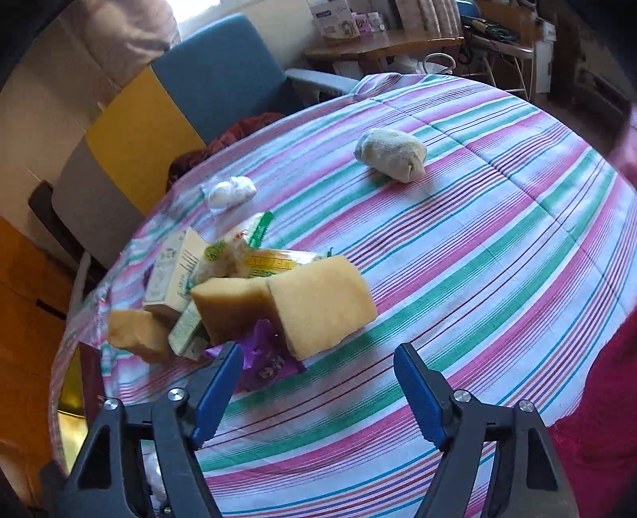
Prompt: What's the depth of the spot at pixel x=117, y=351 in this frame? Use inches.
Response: 10.2 inches

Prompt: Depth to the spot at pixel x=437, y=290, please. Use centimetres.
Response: 17.1 centimetres

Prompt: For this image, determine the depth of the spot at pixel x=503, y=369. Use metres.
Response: 0.124 metres

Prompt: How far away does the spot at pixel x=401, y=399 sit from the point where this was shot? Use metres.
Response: 0.144 metres

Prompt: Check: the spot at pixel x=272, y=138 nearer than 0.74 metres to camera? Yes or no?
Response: yes

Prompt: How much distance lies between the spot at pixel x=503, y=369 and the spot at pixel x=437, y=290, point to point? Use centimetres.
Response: 8.1 centimetres

